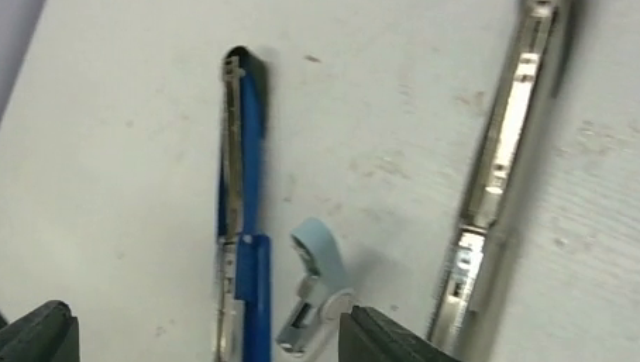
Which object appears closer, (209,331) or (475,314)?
(475,314)

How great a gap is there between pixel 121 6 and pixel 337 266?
379 millimetres

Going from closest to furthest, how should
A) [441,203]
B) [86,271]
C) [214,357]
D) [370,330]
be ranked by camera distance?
[370,330], [441,203], [214,357], [86,271]

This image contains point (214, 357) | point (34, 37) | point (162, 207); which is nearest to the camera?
point (214, 357)

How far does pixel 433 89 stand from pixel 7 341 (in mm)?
328

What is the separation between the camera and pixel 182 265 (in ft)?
1.545

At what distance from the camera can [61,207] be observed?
57.6 centimetres

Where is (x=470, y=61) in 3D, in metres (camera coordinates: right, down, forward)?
(0.086, -0.069, 0.385)

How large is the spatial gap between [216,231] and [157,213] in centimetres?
9.9

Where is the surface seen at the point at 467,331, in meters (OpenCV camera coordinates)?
(0.076, 0.079, 0.331)

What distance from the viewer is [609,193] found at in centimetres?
33.0

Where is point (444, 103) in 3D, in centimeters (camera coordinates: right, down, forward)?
(7.2, -4.5, 38.8)

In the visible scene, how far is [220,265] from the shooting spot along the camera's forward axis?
0.417 m

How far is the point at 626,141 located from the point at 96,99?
0.447 metres

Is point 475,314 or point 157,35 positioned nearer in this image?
point 475,314

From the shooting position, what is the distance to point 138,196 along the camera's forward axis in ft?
1.699

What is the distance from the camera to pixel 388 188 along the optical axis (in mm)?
394

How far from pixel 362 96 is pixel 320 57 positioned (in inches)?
1.93

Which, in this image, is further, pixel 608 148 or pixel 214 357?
pixel 214 357

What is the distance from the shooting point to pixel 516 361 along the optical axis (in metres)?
0.331

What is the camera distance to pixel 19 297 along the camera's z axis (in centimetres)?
58.5

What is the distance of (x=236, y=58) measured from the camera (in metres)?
0.448

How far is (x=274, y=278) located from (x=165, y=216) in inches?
4.89
